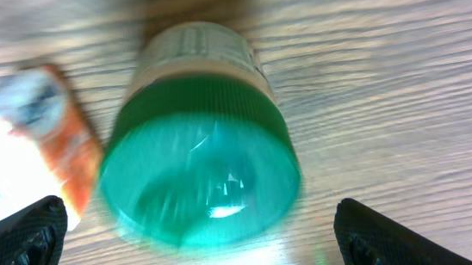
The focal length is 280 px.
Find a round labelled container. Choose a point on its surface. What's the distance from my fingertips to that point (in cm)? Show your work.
Where the fingertips would meet: at (202, 211), depth ~ 9.5 cm
Round labelled container: at (200, 187), depth ~ 8.6 cm
Ahead = object depth - fingertip depth = 8.6 - 9.5 = -0.9 cm
Right of the fingertips ~ -0.1 cm
Down from the fingertips ~ -1.1 cm
Distance = sqrt(ahead**2 + right**2 + down**2) = sqrt((-0.9)**2 + (-0.1)**2 + (-1.1)**2) = 1.4 cm
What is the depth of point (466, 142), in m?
0.19
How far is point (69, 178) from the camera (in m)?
0.15
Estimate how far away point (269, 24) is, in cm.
14.3
